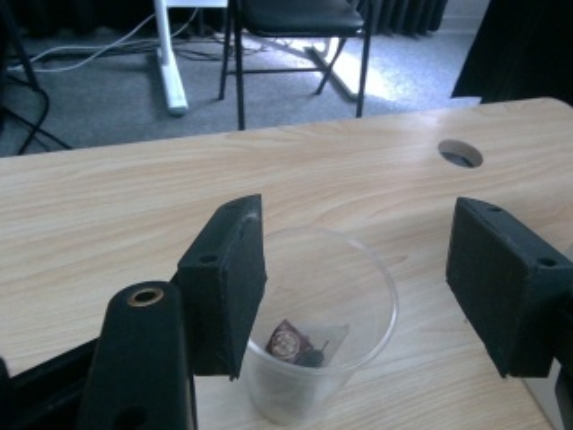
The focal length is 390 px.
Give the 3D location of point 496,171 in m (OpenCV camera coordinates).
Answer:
(0.219, -0.046, 0.385)

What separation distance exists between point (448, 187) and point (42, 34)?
6.842 ft

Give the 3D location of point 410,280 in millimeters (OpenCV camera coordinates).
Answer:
(92, 48, 280)

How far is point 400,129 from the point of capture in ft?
1.385

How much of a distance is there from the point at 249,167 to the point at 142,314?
11.62 inches

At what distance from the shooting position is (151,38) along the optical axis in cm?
189.7

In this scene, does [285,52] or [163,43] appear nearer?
[163,43]

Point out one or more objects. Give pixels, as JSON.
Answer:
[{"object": "clear plastic cup", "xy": [323, 384]}]

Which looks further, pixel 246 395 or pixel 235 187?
pixel 235 187

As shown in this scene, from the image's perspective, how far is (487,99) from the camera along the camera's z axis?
4.268 feet

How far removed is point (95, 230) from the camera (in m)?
0.292

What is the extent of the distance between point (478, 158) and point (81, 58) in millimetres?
1820

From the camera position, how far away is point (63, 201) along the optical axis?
0.309 metres

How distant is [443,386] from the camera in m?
0.227

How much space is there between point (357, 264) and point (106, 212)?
0.686 ft

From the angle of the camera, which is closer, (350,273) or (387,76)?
(350,273)

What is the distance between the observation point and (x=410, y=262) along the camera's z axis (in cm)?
29.2

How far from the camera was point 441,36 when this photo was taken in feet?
7.527
